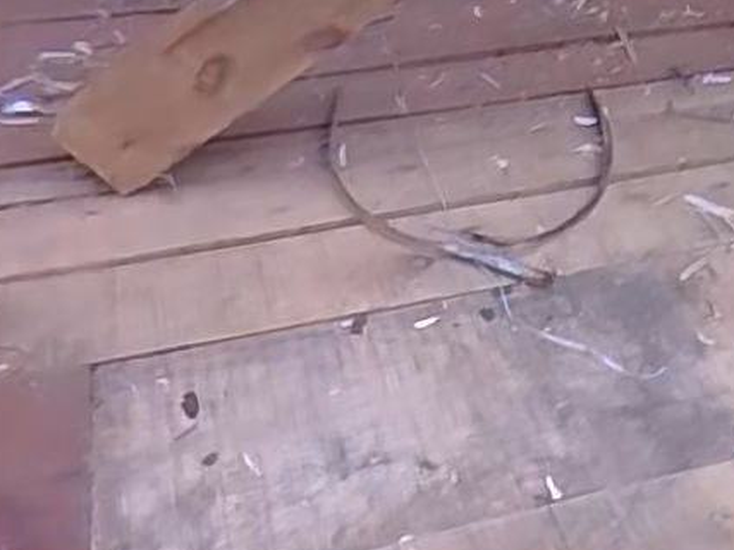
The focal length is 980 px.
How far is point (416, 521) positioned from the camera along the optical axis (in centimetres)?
60.7

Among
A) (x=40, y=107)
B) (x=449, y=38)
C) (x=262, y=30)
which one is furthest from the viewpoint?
(x=449, y=38)

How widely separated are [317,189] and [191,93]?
141 millimetres

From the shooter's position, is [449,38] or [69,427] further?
[449,38]

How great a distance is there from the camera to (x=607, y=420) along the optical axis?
2.155 feet

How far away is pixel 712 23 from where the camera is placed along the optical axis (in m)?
1.090

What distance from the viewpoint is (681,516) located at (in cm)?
58.9

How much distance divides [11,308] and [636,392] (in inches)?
18.43

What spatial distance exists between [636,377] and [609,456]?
76mm

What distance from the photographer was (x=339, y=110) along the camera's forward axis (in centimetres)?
96.5

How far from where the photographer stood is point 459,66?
3.371ft

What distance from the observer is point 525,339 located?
71.1 centimetres

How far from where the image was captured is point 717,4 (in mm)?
1133

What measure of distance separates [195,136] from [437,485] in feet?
1.221

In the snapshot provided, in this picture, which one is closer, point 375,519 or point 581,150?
point 375,519

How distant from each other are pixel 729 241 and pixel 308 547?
1.395 ft

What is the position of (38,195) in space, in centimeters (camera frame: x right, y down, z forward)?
(-28.2, -7.1, 88.4)

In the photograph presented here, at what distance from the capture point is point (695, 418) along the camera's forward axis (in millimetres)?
653

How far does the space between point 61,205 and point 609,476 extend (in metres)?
0.520

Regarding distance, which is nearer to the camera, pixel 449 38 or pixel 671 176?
pixel 671 176

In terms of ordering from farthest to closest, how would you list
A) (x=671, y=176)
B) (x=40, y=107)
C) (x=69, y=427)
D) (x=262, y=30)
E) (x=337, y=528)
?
(x=40, y=107), (x=671, y=176), (x=262, y=30), (x=69, y=427), (x=337, y=528)

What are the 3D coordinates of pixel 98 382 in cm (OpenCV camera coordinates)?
(-18.5, 7.4, 71.6)

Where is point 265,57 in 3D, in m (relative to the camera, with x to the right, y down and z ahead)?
(-0.081, -0.176, 0.795)
